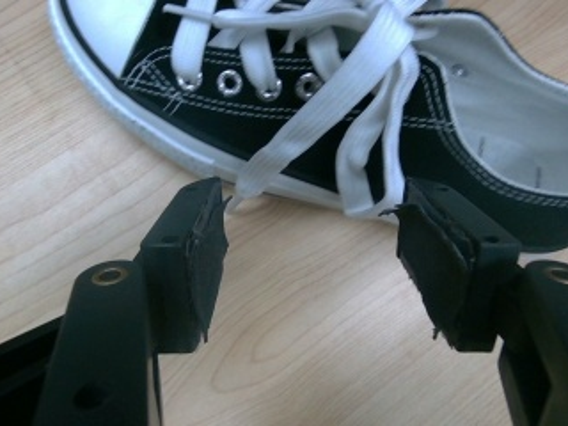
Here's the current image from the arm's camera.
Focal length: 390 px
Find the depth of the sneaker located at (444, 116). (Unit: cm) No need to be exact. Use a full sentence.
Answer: The distance from the camera to the sneaker located at (444, 116) is 14 cm.
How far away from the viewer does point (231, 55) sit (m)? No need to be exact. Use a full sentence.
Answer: Measured from the camera, point (231, 55) is 0.15 m away.
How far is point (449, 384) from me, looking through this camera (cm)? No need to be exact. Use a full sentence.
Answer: Measured from the camera, point (449, 384) is 18 cm away.
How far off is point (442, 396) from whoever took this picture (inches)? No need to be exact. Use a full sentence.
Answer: Looking through the camera, point (442, 396) is about 7 in away.
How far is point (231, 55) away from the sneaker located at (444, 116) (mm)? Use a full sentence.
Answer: The direct distance between point (231, 55) and the sneaker located at (444, 116) works out to 83 mm.
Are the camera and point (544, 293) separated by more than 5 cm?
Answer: yes
